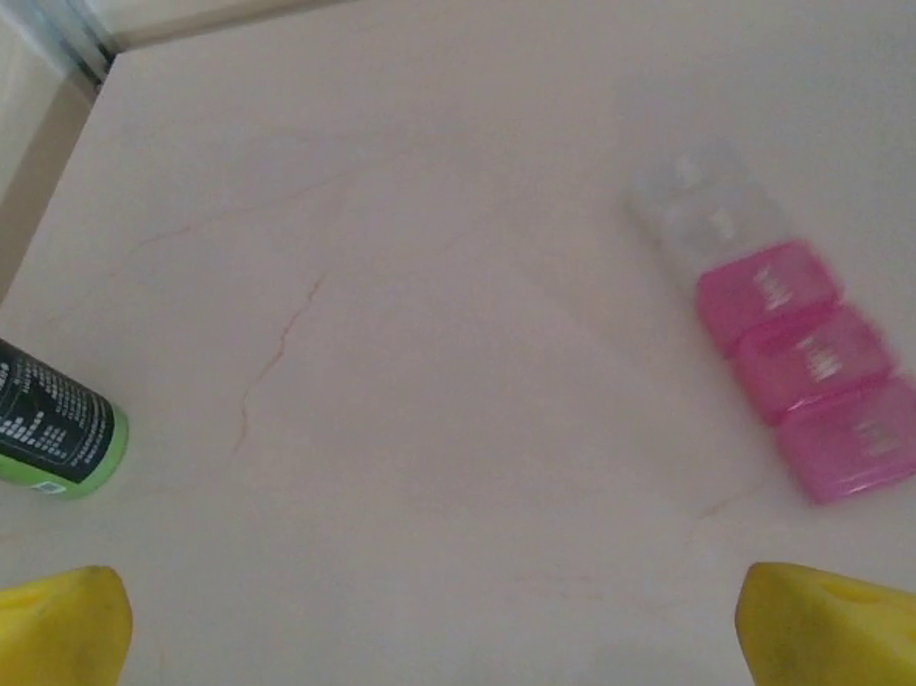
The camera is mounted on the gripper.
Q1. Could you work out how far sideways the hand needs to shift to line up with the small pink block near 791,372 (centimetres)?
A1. right by 11.4

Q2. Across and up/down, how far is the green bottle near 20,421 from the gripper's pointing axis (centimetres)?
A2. left by 15.7, down by 4.7

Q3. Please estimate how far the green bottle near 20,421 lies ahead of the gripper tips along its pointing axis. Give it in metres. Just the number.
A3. 0.132

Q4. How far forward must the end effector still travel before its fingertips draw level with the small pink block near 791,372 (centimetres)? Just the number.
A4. 10.2

